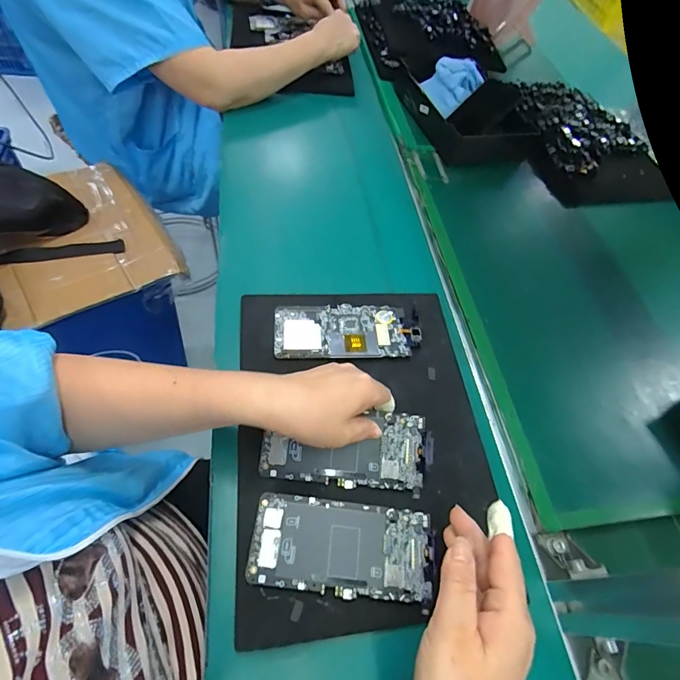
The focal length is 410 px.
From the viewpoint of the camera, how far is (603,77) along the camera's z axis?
125.2 centimetres

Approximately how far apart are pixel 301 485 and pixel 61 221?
0.65 metres

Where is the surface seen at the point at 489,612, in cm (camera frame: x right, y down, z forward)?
(8.9, 16.2, 24.2)

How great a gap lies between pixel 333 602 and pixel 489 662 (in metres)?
0.15

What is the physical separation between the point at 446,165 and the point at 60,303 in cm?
65.1

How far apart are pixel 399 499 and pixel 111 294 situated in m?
0.55

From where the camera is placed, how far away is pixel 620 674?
33.6 cm

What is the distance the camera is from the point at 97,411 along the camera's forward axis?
0.33 m

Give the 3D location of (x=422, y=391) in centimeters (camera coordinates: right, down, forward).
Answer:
(9.3, 5.8, 45.9)

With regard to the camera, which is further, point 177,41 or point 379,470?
point 177,41

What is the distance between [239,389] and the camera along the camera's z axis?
334 mm

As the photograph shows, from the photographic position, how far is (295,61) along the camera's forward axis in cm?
72.0

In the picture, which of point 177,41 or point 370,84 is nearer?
point 177,41

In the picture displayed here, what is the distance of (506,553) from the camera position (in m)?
0.27

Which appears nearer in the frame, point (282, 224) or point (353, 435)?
point (353, 435)

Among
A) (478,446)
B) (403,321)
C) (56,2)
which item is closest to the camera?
(478,446)

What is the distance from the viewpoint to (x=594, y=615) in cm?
32.0

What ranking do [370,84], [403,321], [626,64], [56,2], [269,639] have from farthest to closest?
[626,64] > [370,84] > [56,2] > [403,321] > [269,639]

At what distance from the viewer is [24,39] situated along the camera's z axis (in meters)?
0.70

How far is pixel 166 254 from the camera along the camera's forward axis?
700 mm

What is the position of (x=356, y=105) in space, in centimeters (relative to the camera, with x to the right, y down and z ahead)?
(3.2, -45.2, 78.4)

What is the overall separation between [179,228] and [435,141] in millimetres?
1108

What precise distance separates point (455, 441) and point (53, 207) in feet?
2.49
